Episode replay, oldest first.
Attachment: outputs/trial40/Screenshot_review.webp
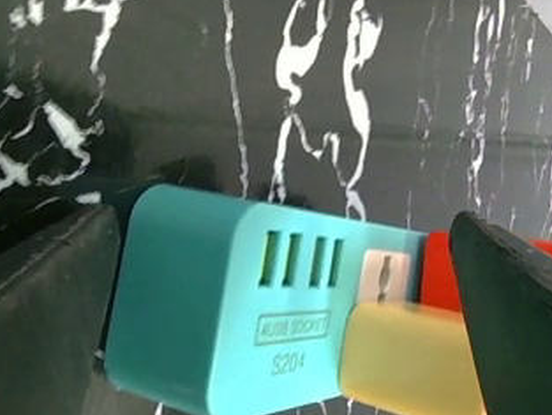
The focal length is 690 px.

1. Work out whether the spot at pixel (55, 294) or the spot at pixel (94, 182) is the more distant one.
The spot at pixel (94, 182), it's more distant.
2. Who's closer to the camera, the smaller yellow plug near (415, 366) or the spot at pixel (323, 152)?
The smaller yellow plug near (415, 366) is closer.
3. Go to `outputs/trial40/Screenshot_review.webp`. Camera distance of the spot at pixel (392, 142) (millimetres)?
It's 275 millimeters away.
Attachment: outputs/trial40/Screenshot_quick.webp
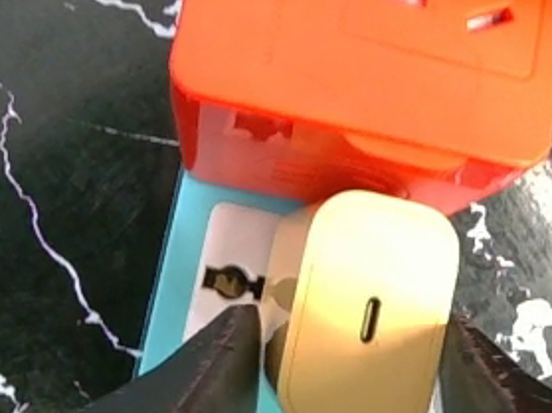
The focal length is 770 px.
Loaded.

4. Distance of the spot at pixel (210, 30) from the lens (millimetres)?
The depth is 114 millimeters.
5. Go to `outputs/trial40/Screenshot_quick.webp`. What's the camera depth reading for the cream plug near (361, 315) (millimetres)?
Depth: 130 millimeters.
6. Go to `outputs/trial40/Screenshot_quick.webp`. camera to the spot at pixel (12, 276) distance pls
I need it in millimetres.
193 millimeters, roughly.
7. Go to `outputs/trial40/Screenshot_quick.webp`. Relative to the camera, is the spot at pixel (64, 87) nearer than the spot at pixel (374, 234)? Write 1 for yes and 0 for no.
0
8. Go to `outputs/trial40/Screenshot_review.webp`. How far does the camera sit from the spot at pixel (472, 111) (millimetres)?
It's roughly 345 millimeters from the lens.
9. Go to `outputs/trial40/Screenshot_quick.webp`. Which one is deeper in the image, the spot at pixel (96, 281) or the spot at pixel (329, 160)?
The spot at pixel (96, 281), I'd say.
